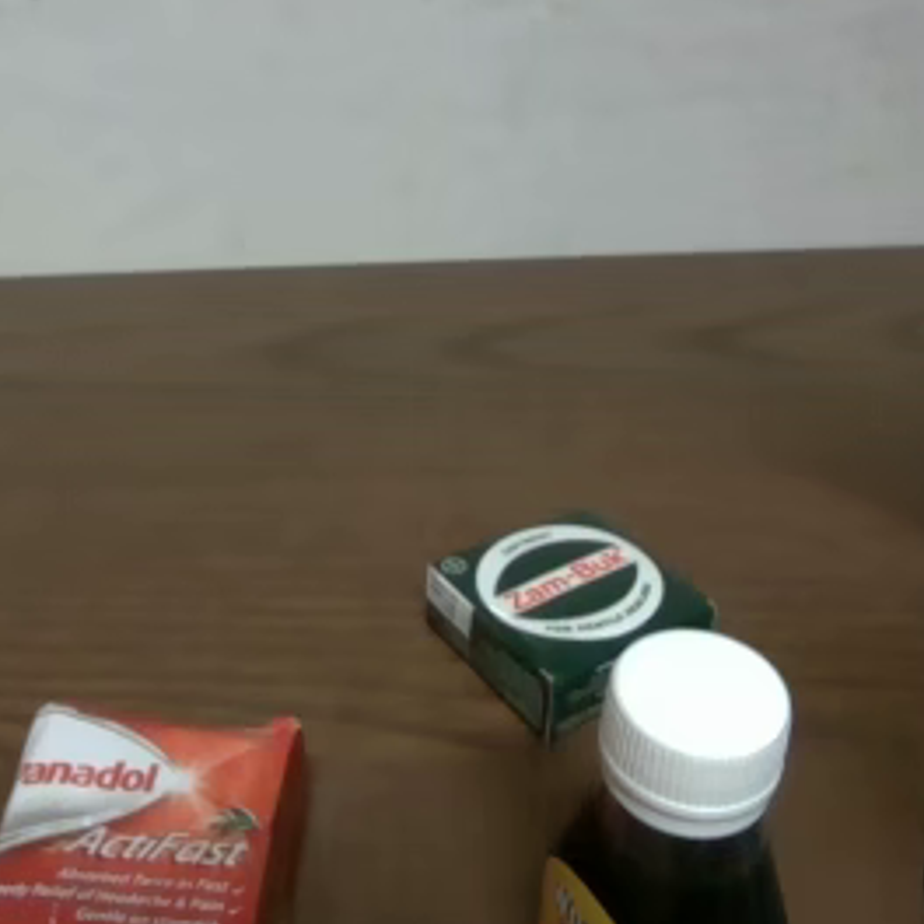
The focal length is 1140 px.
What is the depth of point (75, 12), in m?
0.567
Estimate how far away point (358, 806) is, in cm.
31.0
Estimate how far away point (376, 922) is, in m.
0.280
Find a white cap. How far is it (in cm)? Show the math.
Location: (694, 726)
Edges: (674, 836), (714, 633)
Size in the image = √((714 - 674)² + (836 - 633)²) = 207 px
Actual size ≈ 3.5 cm
Distance = focal length × actual size / size in the image = 1140 × 3.5 / 207 = 19.3 cm
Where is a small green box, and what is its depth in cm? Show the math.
Location: (547, 600)
Edges: (487, 676), (628, 540)
Size in the image = √((628 - 487)² + (676 - 540)²) = 196 px
Actual size ≈ 6.3 cm
Distance = focal length × actual size / size in the image = 1140 × 6.3 / 196 = 36.6 cm
